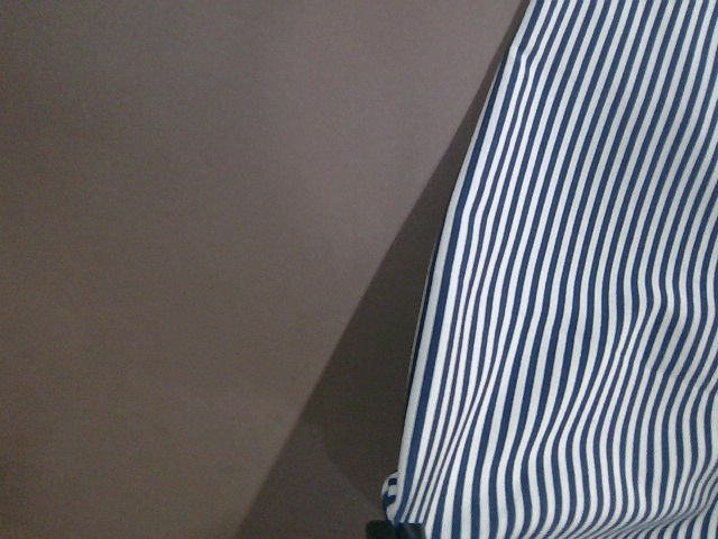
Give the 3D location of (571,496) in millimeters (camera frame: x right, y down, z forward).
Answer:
(96, 102, 235)

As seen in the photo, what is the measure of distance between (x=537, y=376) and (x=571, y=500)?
0.056 m

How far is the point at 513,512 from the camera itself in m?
0.222

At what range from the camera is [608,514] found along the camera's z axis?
241mm

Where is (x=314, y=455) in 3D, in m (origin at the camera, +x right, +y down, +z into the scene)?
(-0.021, 0.086, 0.243)

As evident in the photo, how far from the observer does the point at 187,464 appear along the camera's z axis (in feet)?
0.778

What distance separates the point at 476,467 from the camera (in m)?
0.222

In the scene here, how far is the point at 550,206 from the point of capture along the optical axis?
9.93 inches

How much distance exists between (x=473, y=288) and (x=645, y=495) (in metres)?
0.135

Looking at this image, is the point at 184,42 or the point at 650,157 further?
the point at 650,157

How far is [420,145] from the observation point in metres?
0.245

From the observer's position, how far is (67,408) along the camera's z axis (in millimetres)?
232

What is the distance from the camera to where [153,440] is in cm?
23.6

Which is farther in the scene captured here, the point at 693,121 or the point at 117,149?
the point at 693,121

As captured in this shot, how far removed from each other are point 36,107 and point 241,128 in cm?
9.1

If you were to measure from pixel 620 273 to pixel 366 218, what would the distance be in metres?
0.132

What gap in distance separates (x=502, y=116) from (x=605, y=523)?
196mm

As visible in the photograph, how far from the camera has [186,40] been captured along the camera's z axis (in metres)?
0.237

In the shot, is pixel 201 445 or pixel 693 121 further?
pixel 693 121

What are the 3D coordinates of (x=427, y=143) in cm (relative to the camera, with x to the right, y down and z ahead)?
(3.2, -6.0, 24.5)

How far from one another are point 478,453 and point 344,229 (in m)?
0.115
